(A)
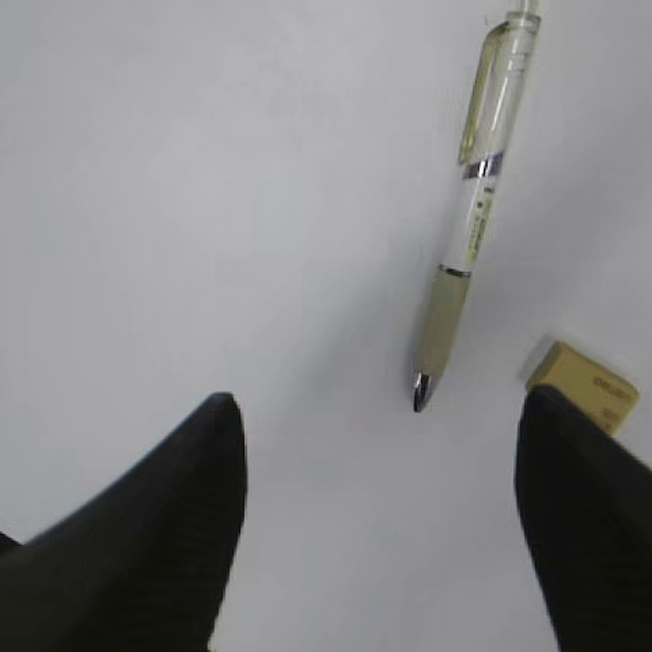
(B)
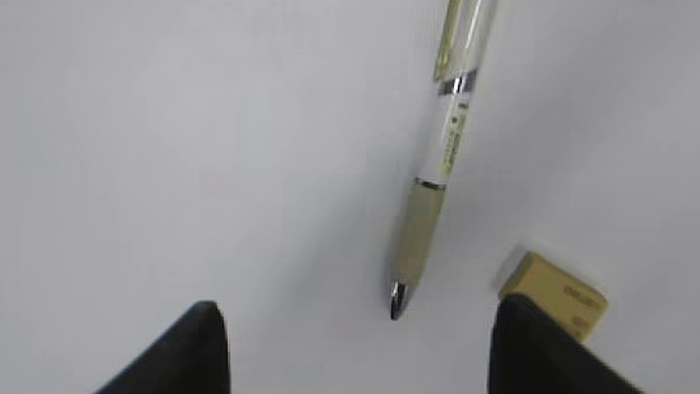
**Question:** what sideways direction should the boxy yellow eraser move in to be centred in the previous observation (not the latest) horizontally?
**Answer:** left

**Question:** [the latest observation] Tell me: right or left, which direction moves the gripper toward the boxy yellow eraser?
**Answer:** right

